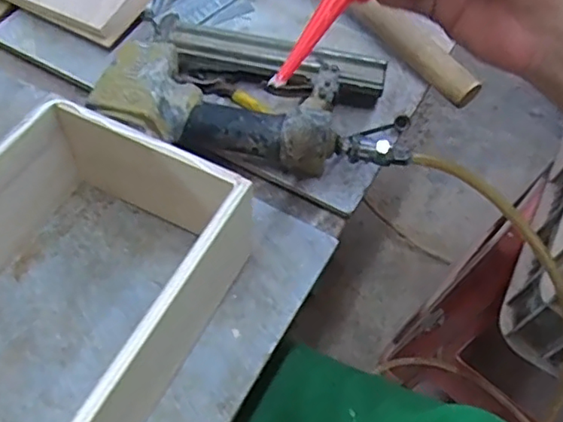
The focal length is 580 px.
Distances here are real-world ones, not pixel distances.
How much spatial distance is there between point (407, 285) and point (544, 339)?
58.4 cm

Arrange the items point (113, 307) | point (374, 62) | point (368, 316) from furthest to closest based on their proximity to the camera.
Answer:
point (368, 316) → point (374, 62) → point (113, 307)

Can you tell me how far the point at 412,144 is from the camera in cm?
139.4

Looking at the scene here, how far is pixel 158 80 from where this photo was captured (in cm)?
46.8

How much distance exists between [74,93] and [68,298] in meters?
0.218

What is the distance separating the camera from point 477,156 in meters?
1.439

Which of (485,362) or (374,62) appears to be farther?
(485,362)

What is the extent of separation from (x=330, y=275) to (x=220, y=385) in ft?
2.690

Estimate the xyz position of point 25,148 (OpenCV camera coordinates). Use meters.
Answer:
(-0.182, -0.045, 0.411)

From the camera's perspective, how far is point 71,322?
41.4 centimetres

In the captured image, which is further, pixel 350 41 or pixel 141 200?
pixel 350 41

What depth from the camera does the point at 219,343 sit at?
1.352 ft

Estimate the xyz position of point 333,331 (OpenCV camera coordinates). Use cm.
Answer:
(10.1, 23.4, 112.3)

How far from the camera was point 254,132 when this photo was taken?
463 millimetres

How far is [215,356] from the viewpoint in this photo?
0.407 metres

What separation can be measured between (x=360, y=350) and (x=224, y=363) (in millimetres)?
736

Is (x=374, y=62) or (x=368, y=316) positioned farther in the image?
(x=368, y=316)

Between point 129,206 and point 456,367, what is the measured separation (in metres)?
0.645

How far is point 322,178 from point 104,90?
0.622 ft

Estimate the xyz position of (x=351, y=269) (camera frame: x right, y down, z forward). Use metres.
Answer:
(0.149, 0.123, 1.226)

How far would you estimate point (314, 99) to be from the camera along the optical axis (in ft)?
1.626

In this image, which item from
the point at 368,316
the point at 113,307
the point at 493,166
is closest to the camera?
the point at 113,307

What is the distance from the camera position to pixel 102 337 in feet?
1.343
